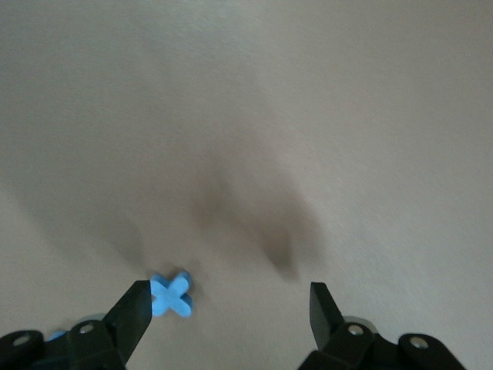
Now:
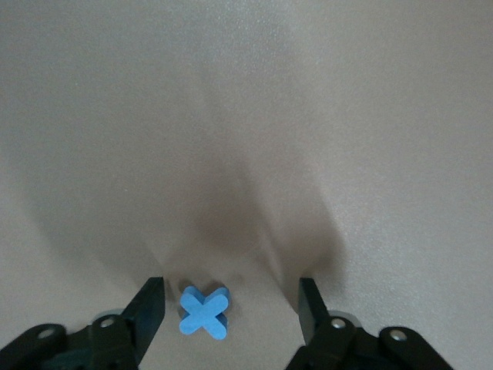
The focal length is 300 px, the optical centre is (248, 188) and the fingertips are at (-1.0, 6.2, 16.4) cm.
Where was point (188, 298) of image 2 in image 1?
[154, 284]
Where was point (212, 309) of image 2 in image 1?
[176, 291]
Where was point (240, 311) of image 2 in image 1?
[202, 290]
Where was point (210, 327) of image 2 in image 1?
[177, 308]
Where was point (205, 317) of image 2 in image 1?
[171, 299]
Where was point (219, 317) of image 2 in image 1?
[184, 297]
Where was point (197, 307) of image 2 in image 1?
[163, 291]
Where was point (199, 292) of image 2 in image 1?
[163, 278]
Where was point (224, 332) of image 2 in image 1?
[189, 310]
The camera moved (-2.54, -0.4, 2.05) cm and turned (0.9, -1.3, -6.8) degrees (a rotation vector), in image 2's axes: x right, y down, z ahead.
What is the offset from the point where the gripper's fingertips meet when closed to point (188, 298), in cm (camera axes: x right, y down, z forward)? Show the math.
Same point in image 1: (154, 284)
Lens distortion: small
Corrected for the turn = (154, 284) rotated by (-0.9, 1.3, 6.8) degrees = (150, 277)
Parallax in x = 150 - 188 = -38 px
Pixels from centre = 150 - 248 = -98 px
Depth = (focal length * move right - pixels from centre * move ahead) / parallax = (300 * (-2.54) - (-98) * 2.05) / (-38) = (-762 - (-200.9)) / (-38) = -561.1 / (-38) = 14.8 cm
Right of the camera = (x - centre x) * depth / focal length = (188 - 248) * 14.8 / 300 = -3.0 cm
Down from the camera = (y - centre y) * depth / focal length = (298 - 188) * 14.8 / 300 = 5.4 cm
From the fingertips = (right, down, depth) - fingertips = (-3.0, 5.4, 14.8) - (-1.0, 6.2, 16.4) = (-2.0, -0.8, -1.6) cm
Between the fingers? yes
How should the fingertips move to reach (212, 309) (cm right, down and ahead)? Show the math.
Same point in image 1: (176, 291)
Lens distortion: small
Corrected for the turn = (176, 291) rotated by (-0.9, 1.3, 6.8) degrees = (171, 287)
Parallax in x = 171 - 212 = -41 px
Pixels from centre = 171 - 248 = -77 px
Depth = (focal length * move right - pixels from centre * move ahead) / parallax = (300 * (-2.54) - (-77) * 2.05) / (-41) = (-762 - (-157.85)) / (-41) = -604.15 / (-41) = 14.7 cm
Right of the camera = (x - centre x) * depth / focal length = (212 - 248) * 14.7 / 300 = -1.8 cm
Down from the camera = (y - centre y) * depth / focal length = (309 - 188) * 14.7 / 300 = 5.9 cm
From the fingertips = (right, down, depth) - fingertips = (-1.8, 5.9, 14.7) - (-1.0, 6.2, 16.4) = (-0.8, -0.3, -1.7) cm
Between the fingers? yes
